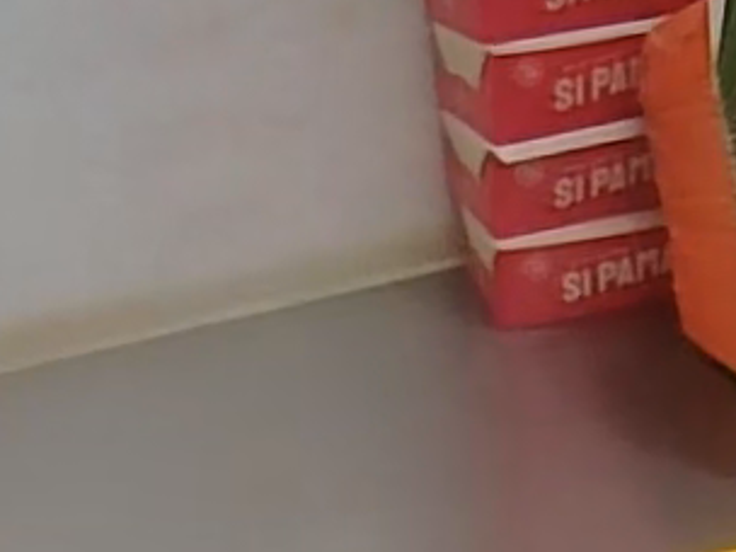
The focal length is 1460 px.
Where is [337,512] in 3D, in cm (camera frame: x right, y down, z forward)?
(-2.4, 19.3, 119.9)

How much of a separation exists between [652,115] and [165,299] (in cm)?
35.5

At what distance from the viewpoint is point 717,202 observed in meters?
0.822

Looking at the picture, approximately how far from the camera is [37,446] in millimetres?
1189

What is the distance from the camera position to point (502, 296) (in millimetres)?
940

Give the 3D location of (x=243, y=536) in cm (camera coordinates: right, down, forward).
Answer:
(-10.3, 21.6, 121.9)

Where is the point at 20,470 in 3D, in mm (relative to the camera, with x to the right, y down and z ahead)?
(-279, 157, 1192)

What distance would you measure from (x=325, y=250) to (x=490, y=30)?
0.217 meters

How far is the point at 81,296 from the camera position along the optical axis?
98.9 centimetres

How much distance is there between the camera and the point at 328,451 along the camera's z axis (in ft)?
3.879

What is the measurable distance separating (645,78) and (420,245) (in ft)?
0.711

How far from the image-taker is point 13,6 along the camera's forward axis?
0.928 meters

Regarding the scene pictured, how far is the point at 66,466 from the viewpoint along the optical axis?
1.194 m

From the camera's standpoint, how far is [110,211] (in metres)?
0.981

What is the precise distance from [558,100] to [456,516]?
41.0cm

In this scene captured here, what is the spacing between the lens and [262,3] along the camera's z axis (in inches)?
38.12

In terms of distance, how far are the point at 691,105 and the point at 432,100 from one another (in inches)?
8.80
